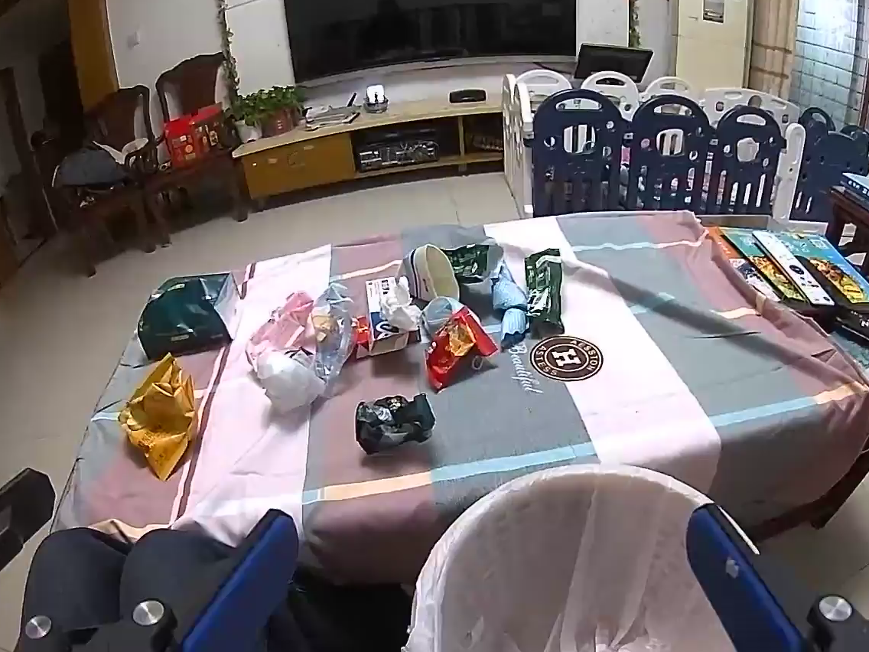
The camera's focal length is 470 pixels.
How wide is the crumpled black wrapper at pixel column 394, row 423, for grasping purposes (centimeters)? Around 4.9 centimeters
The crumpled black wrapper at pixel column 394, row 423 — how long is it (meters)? Around 0.075 meters
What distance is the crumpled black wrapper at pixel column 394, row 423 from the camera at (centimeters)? Around 42.5 centimeters
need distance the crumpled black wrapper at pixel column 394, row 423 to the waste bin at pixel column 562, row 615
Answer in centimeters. Around 27.6 centimeters
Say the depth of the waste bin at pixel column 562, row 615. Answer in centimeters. Around 46.3 centimeters
